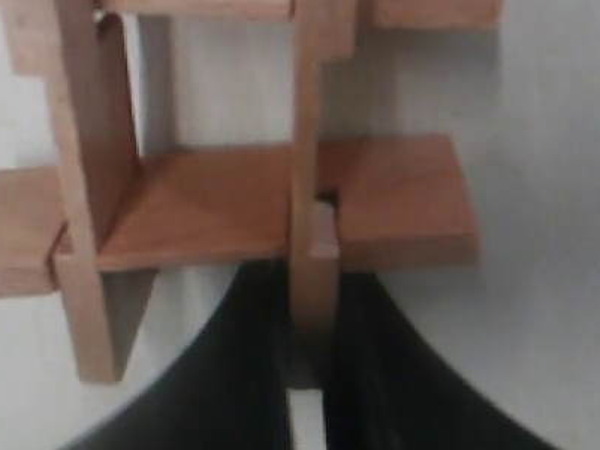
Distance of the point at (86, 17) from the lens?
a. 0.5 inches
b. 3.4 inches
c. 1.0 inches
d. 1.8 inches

b

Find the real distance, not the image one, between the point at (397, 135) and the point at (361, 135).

0.2 inches

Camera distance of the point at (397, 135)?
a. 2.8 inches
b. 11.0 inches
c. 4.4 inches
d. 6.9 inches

c

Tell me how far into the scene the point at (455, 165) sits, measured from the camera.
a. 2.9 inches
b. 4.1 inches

b

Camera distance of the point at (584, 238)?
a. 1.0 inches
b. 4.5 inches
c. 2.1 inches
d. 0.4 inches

b

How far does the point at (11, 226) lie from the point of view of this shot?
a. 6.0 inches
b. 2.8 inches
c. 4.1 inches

c

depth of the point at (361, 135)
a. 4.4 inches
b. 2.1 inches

a

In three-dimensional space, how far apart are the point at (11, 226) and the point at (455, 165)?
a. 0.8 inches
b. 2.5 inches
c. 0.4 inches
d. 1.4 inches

b

